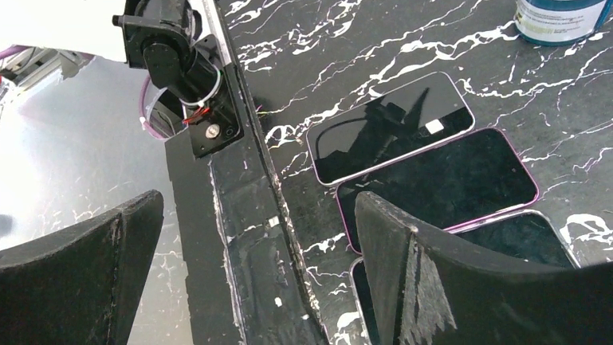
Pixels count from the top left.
est. length of the phone at 419,115 - 14.7 cm
camera-to-phone at 419,115 distance - 31.5 cm
